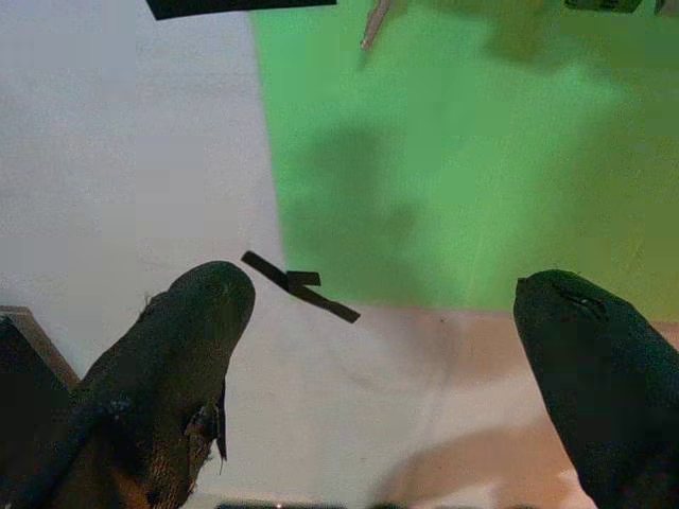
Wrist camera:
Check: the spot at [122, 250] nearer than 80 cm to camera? yes
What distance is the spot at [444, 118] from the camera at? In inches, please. 11.1 in
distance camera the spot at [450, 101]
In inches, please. 10.8 in
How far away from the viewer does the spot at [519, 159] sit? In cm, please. 29.4 cm
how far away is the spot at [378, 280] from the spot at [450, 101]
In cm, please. 16.1 cm
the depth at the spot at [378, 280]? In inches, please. 14.8 in
